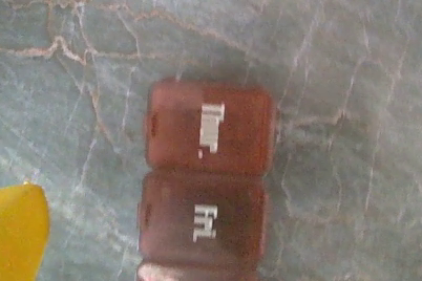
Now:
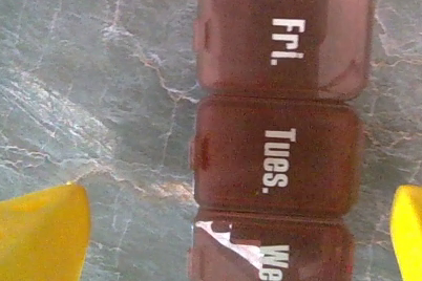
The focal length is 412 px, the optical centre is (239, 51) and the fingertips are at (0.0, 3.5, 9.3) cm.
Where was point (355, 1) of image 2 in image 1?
[255, 196]
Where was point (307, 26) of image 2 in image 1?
[219, 213]
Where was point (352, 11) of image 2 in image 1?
[252, 203]
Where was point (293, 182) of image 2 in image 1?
out of view
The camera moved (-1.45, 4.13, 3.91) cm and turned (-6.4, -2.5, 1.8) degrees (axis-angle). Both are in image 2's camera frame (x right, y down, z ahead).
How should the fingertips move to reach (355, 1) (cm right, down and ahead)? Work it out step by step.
Same point in image 1: (255, 196)
Lens distortion: small
Corrected for the turn = (255, 196) rotated by (6.4, 2.5, -1.8) degrees = (276, 146)
Disparity in y = 146 - 1 = 145 px
Pixels from centre = 146 - 51 = 95 px
Depth = (focal length * move down - pixels from centre * move ahead) / disparity = (412 * 4.13 - 95 * 3.91) / 145 = (1701.56 - 371.45) / 145 = 1330.11 / 145 = 9.2 cm
Right of the camera = (x - centre x) * depth / focal length = (355 - 239) * 9.2 / 412 = 2.6 cm
Down from the camera = (y - centre y) * depth / focal length = (1 - 51) * 9.2 / 412 = -1.1 cm
From the fingertips = (right, down, depth) - fingertips = (2.6, -1.1, 9.2) - (0.0, 3.5, 9.3) = (2.6, -4.6, -0.1) cm
Would closing now pinch that exact spot? no
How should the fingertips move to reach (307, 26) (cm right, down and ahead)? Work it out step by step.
Same point in image 1: (219, 213)
Lens distortion: small
Corrected for the turn = (219, 213) rotated by (6.4, 2.5, -1.8) degrees = (242, 162)
Disparity in y = 162 - 26 = 136 px
Pixels from centre = 162 - 51 = 111 px
Depth = (focal length * move down - pixels from centre * move ahead) / disparity = (412 * 4.13 - 111 * 3.91) / 136 = (1701.56 - 434.01) / 136 = 1267.55 / 136 = 9.3 cm
Right of the camera = (x - centre x) * depth / focal length = (307 - 239) * 9.3 / 412 = 1.5 cm
Down from the camera = (y - centre y) * depth / focal length = (26 - 51) * 9.3 / 412 = -0.6 cm
From the fingertips = (right, down, depth) - fingertips = (1.5, -0.6, 9.3) - (0.0, 3.5, 9.3) = (1.5, -4.1, 0.0) cm
Would closing now pinch that exact spot? no
